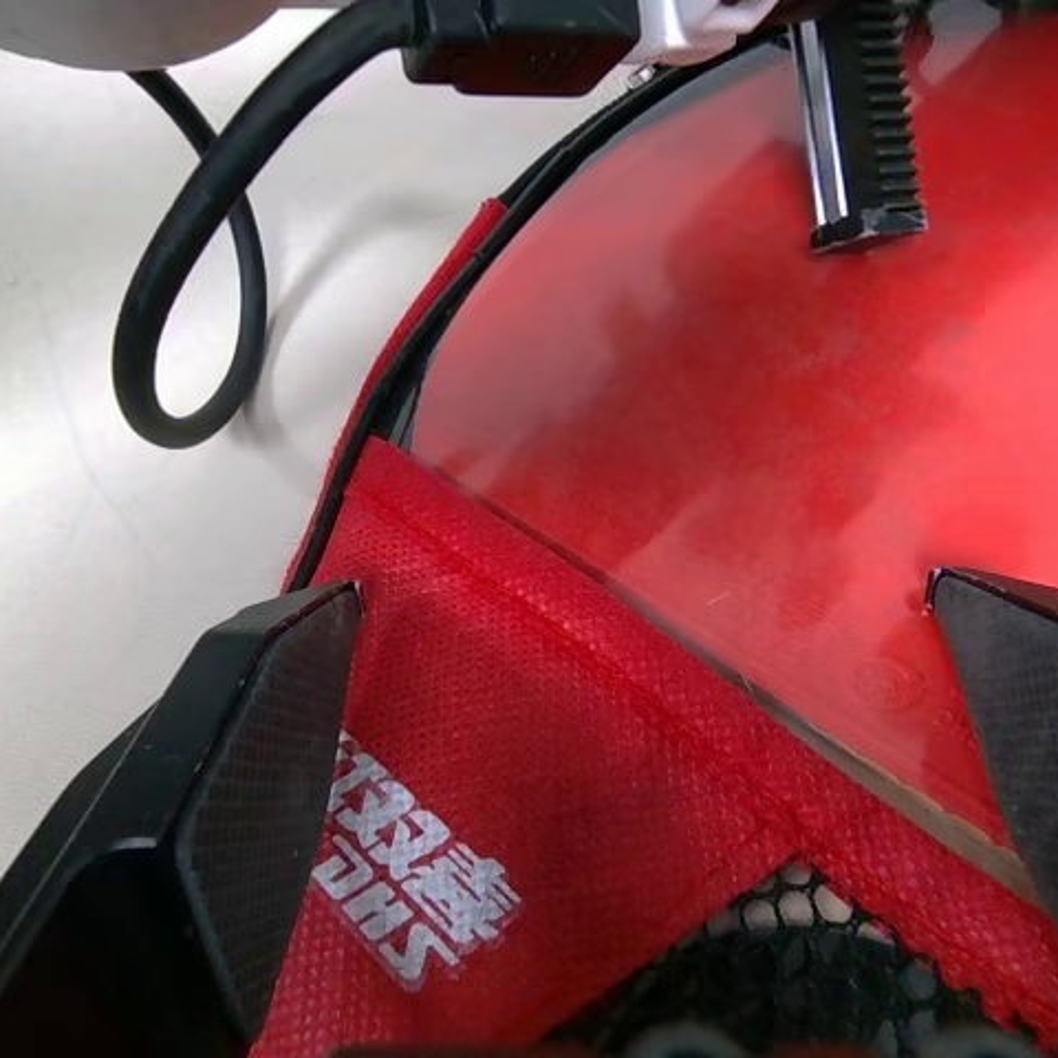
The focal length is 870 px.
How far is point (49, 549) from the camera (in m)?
0.156
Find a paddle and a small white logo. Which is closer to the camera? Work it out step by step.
Paddle: pixel (805, 422), depth ≈ 11.9 cm
Small white logo: pixel (422, 871), depth ≈ 9.9 cm
Compare the depths: 9.9 < 11.9
Closer: small white logo
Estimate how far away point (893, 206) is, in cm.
11.9
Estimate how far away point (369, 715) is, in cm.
10.9
